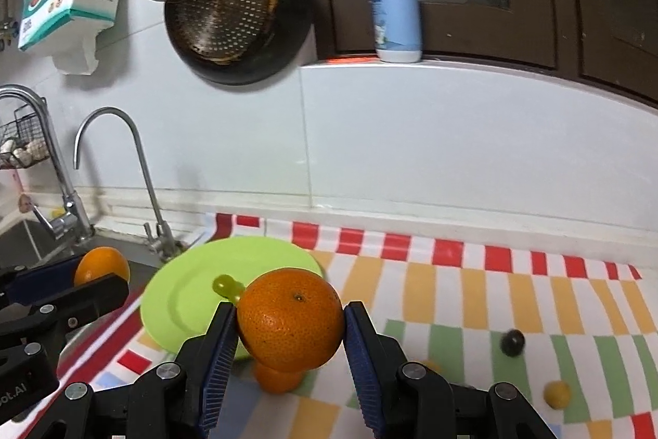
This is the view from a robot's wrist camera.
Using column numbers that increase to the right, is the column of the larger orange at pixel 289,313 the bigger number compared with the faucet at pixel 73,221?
yes
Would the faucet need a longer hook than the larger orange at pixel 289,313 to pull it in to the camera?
yes
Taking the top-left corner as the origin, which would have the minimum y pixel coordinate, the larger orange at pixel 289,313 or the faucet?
the faucet
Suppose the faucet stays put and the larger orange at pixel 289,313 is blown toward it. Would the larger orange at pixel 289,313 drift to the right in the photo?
no
